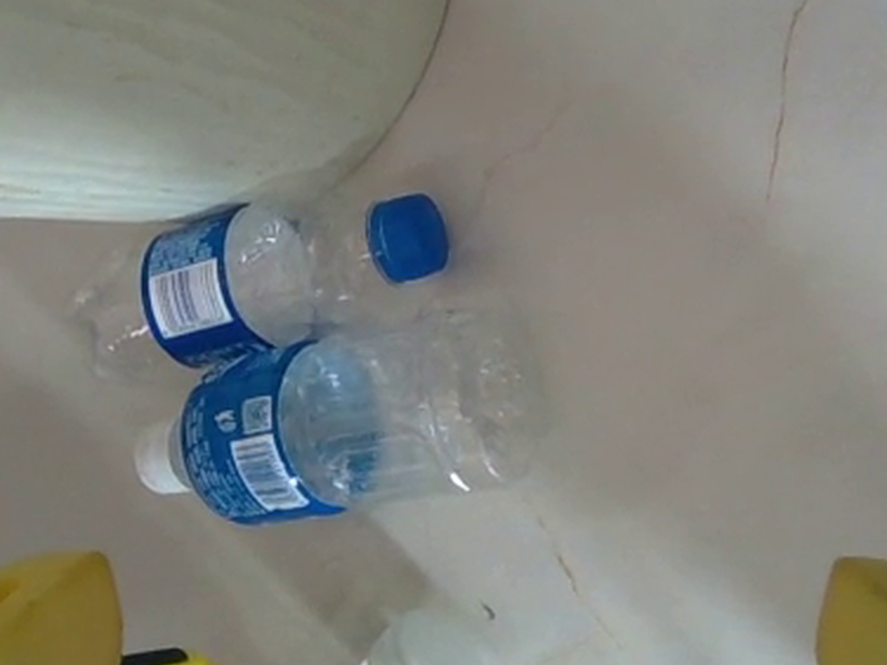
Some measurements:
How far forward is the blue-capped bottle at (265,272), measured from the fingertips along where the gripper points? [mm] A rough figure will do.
228 mm
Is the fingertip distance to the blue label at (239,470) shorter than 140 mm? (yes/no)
no
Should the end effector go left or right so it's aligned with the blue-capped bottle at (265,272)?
left
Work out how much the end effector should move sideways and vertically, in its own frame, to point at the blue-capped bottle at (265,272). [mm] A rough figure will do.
73 mm left, then 78 mm down
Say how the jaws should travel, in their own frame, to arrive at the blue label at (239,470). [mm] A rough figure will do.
78 mm left, then 132 mm down, then 184 mm forward
